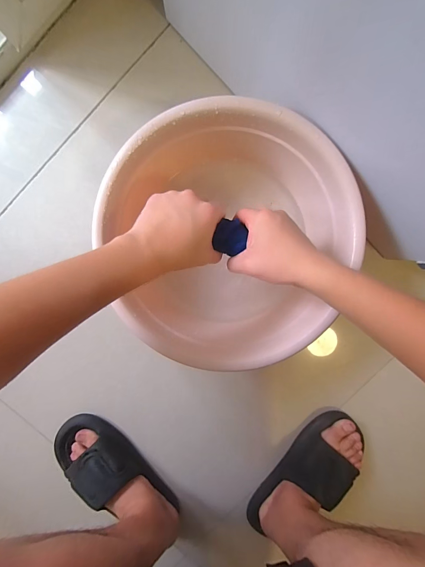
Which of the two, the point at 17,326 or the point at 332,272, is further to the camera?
the point at 332,272

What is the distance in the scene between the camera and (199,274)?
0.53m

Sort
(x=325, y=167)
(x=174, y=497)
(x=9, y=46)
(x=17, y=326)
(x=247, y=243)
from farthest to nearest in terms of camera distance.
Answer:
(x=174, y=497) > (x=9, y=46) > (x=325, y=167) > (x=247, y=243) > (x=17, y=326)

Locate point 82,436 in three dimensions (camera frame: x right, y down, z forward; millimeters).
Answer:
(-234, 275, 539)

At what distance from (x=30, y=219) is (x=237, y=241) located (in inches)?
15.29

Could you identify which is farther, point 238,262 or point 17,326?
point 238,262

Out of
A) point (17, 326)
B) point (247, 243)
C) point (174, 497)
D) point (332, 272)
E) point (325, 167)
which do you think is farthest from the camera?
point (174, 497)

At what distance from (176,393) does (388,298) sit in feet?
1.38

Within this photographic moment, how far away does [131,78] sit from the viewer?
50.2 cm

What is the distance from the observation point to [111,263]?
0.946 ft

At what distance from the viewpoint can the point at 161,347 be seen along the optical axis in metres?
0.41

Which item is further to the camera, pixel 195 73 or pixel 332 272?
pixel 195 73

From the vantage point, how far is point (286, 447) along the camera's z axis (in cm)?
56.8

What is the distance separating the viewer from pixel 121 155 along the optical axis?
376mm

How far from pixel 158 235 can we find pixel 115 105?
339 millimetres

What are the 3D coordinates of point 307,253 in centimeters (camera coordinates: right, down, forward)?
(10.2, -3.2, 32.0)

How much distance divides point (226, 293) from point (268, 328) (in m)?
0.12

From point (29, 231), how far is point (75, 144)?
0.17m

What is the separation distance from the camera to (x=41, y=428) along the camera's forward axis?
0.57m

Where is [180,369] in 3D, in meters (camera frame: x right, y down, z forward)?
(-0.061, 0.162, 0.561)

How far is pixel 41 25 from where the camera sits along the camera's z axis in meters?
0.46

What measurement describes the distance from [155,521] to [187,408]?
0.18 metres

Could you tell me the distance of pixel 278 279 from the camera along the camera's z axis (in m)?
0.34
